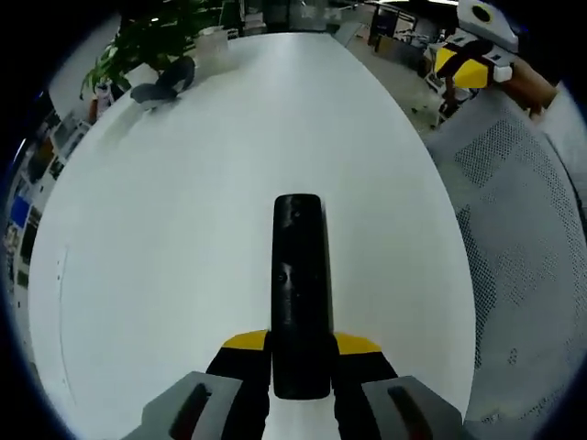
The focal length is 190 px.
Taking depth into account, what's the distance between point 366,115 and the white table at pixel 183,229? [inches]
11

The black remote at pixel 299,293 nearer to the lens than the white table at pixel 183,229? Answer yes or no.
yes

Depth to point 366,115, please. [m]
0.24

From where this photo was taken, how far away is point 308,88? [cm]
27

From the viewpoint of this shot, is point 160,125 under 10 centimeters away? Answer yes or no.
no

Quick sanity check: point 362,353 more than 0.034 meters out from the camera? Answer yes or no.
yes

